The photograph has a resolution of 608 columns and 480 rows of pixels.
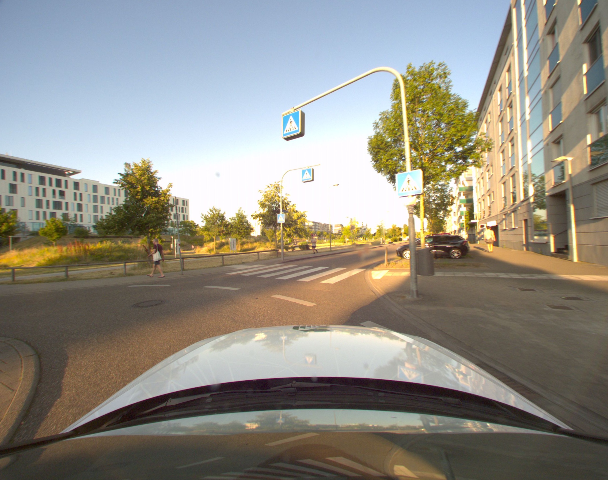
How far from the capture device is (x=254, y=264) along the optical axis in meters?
14.1

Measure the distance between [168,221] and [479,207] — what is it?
38.6 m

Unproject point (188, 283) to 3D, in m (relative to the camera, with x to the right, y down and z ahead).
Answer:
(-4.55, 1.66, 8.61)

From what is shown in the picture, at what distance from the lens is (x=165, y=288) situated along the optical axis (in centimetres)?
758

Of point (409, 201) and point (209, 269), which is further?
point (409, 201)

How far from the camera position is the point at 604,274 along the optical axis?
22.6 feet

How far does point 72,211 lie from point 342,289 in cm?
10280

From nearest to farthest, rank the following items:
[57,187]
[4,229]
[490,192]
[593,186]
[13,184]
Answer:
[593,186] < [4,229] < [490,192] < [13,184] < [57,187]

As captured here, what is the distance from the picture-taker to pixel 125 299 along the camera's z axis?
6388mm

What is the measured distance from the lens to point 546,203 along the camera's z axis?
12.6 metres

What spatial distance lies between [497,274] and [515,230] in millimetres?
14638

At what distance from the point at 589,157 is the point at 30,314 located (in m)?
18.7

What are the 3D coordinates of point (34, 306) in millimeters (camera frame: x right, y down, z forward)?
(-7289, 1779, 6059)

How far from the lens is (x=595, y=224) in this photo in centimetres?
882

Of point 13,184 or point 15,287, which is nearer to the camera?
point 15,287

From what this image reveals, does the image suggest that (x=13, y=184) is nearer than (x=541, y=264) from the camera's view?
No

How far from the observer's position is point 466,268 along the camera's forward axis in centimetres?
936

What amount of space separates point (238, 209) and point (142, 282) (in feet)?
109

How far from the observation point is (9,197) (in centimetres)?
6205

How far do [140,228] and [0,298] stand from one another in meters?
7.15

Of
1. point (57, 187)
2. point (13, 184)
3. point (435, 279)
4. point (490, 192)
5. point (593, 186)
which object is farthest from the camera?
point (57, 187)

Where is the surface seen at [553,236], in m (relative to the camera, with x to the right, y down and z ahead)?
(13.22, -0.10, 12.28)

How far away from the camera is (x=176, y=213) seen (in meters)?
10.8
